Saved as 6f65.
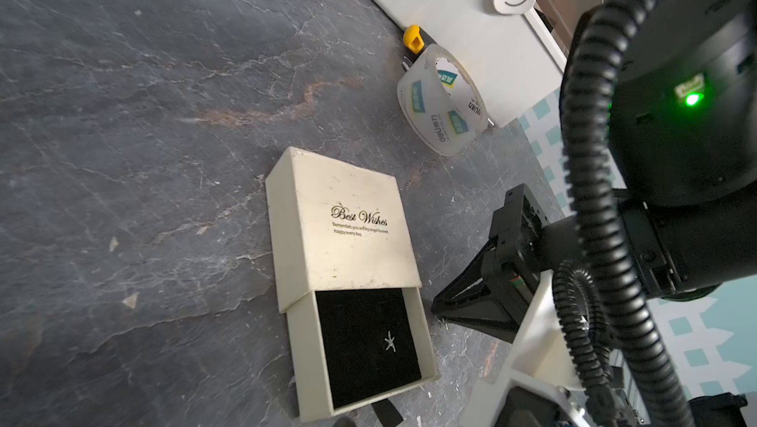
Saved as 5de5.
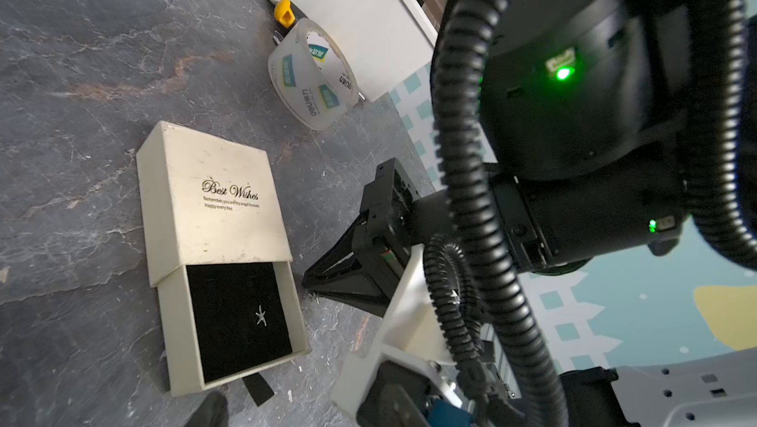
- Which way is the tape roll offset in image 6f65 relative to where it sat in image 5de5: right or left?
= right
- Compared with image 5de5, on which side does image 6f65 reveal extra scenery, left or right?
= left
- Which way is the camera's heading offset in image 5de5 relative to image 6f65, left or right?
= right
